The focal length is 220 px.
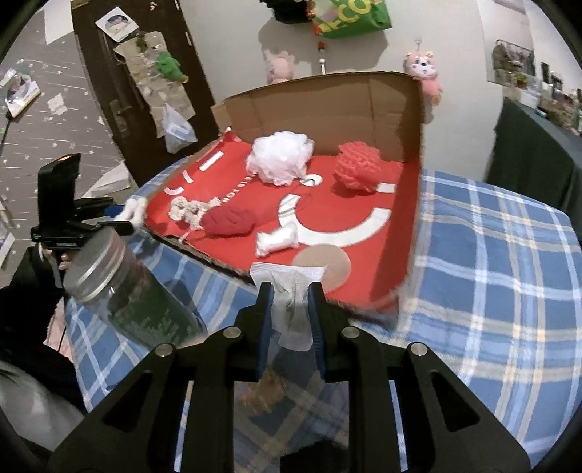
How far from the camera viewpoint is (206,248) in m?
0.263

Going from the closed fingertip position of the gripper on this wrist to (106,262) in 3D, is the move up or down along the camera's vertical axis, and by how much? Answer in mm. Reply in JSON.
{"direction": "up", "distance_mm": 18}

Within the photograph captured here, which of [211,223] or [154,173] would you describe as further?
[154,173]

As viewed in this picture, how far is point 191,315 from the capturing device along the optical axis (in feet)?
0.584

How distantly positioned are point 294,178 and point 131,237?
12.84 inches

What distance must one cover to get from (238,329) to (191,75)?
1.753 meters

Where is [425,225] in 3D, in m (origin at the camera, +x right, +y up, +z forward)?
(0.147, 0.007, 0.210)

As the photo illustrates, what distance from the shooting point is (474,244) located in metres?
0.172

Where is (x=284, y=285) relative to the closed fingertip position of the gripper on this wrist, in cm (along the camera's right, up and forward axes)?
(-0.4, 0.4, 0.4)

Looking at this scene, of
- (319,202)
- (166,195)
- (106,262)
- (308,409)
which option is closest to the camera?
(106,262)

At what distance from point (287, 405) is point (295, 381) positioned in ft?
0.064

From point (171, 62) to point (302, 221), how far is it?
146.1 centimetres

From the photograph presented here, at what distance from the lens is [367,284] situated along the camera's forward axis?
179mm

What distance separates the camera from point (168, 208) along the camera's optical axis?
1.082ft

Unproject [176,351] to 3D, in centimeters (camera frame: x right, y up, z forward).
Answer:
(-4.0, -4.3, 6.5)

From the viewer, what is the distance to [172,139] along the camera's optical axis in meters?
1.166

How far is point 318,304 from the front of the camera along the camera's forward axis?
96 millimetres

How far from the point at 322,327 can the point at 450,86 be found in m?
1.155

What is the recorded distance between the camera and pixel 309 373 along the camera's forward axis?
0.140 m

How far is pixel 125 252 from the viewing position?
0.382ft

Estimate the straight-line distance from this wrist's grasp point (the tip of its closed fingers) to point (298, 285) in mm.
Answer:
6

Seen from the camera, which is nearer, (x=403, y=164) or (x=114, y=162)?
(x=403, y=164)

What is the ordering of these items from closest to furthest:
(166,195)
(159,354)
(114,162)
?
(159,354) → (166,195) → (114,162)

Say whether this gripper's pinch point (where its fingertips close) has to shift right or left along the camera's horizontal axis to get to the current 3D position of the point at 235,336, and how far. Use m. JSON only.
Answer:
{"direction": "left", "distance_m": 0.020}

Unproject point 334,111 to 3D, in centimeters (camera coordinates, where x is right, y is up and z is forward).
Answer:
(6.9, 18.4, 30.2)

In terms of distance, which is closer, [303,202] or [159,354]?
[159,354]

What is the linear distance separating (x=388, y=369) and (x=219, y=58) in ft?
5.650
